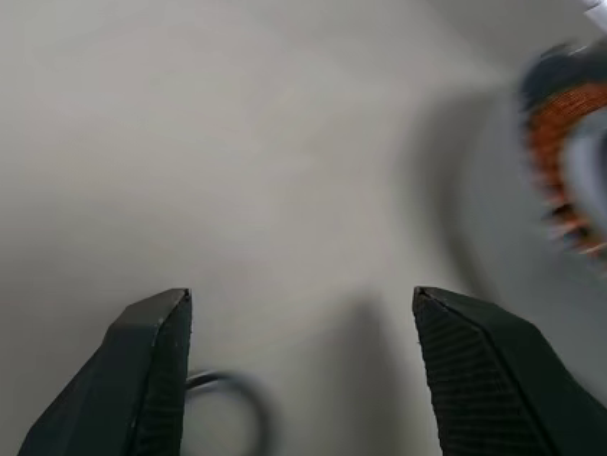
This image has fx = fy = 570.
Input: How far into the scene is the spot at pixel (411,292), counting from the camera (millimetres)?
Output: Relative to the camera, the spot at pixel (411,292) sits at a depth of 119mm.
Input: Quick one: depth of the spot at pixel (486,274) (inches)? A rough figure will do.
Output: The spot at pixel (486,274) sits 5in from the camera.
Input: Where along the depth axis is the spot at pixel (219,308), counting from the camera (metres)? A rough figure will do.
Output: From the viewpoint of this photo, the spot at pixel (219,308) is 0.11m away.
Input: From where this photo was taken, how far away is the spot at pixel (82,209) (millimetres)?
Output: The spot at pixel (82,209) is at a depth of 110mm.
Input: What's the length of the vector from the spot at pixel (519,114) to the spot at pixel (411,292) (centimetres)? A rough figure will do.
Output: Straight-line distance, the spot at pixel (519,114) to the spot at pixel (411,292): 4cm.
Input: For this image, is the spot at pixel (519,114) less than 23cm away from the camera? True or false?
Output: true
